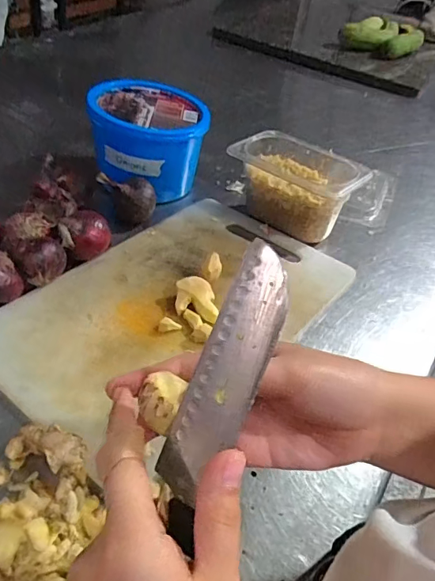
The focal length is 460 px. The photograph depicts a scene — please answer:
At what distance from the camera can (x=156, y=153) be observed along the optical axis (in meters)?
0.620

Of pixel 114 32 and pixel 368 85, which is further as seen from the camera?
pixel 114 32

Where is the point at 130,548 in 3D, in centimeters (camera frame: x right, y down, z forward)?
(-3.3, 9.7, 16.4)

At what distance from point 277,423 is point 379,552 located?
0.252 ft

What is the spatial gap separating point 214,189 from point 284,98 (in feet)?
1.637

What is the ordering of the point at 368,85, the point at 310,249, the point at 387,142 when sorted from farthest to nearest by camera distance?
the point at 368,85 > the point at 387,142 > the point at 310,249

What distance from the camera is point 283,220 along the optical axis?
24.83 inches

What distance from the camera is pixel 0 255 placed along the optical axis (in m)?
0.476

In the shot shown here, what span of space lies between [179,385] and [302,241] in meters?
0.431

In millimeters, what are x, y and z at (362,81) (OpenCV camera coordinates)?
(366, -527, 1215)

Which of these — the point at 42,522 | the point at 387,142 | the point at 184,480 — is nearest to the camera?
the point at 184,480

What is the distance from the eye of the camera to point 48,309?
484mm

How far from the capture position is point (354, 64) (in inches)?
49.63

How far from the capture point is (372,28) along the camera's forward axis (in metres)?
1.318

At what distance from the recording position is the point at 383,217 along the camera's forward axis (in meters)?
0.710

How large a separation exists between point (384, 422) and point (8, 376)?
33.0cm

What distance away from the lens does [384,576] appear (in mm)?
194

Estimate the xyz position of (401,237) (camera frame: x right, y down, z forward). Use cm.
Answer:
(26.4, -7.6, 67.8)

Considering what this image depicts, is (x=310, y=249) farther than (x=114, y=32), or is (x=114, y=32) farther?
(x=114, y=32)

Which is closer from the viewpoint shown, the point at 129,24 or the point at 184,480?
the point at 184,480

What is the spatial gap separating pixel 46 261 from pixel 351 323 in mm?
350

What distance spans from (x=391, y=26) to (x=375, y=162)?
0.759m

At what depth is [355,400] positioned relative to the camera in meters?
0.235
